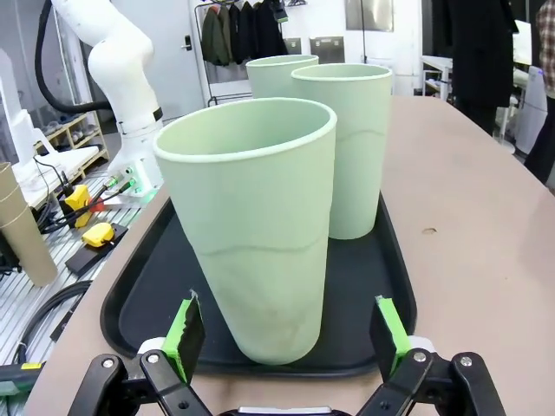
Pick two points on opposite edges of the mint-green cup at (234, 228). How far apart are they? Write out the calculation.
Real size ≈ 6.9 cm
Edges: (182, 226), (327, 234)
Size in the image = sqrt((327 - 182)^2 + (234 - 226)^2) = 145 px
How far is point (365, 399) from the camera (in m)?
0.176
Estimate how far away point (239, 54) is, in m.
3.378
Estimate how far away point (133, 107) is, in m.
0.620
